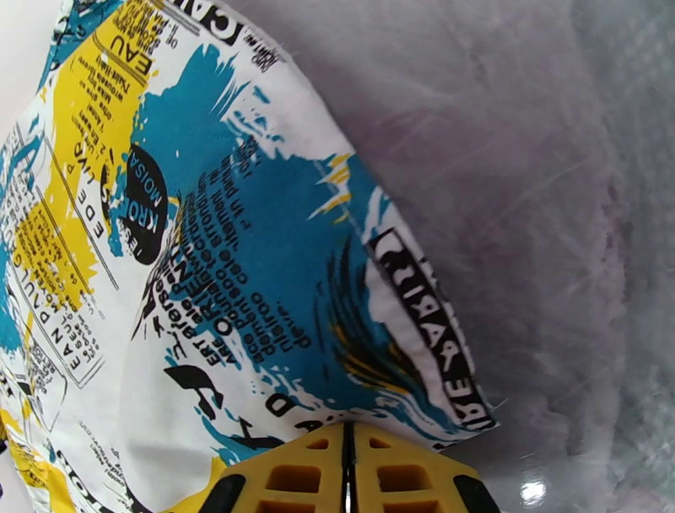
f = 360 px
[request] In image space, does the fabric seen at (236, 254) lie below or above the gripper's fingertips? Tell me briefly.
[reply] The fabric seen at (236, 254) appears above the gripper's fingertips in the 2D image.
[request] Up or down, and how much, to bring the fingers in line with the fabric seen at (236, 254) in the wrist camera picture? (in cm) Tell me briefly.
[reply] Should be 4.6cm up.
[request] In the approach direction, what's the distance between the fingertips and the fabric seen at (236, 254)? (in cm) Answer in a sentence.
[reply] That'd be 2.0cm.
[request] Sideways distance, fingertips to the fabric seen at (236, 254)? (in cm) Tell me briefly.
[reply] Estimate: 3.0cm to the left.
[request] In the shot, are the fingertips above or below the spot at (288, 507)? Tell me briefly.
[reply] The fingertips appear above the spot at (288, 507) in the shot.
